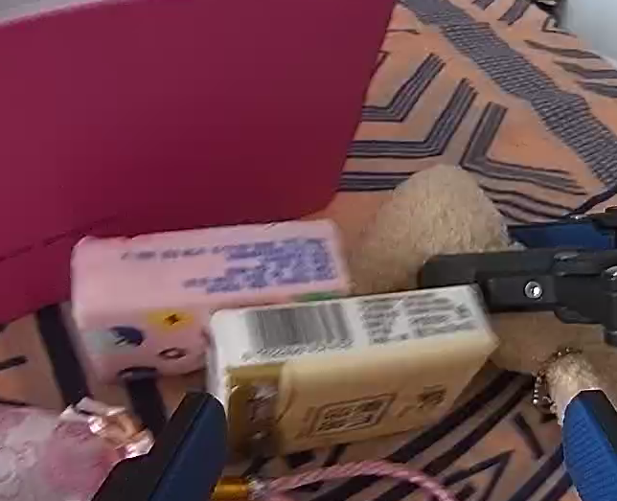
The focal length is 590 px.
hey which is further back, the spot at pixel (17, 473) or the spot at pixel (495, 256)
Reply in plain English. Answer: It's the spot at pixel (495, 256).
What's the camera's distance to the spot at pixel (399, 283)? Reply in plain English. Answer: Close to 18.9 cm.
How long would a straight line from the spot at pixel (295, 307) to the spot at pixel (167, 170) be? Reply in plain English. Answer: I'd say 6.8 cm.
